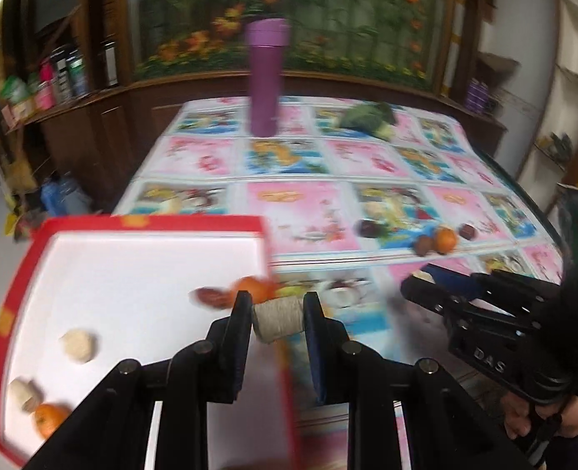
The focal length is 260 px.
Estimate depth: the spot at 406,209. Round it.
Looks like 13 in.
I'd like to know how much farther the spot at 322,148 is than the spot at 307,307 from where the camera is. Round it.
About 13 in further away.
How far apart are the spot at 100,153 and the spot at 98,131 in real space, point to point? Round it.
5 in or so.
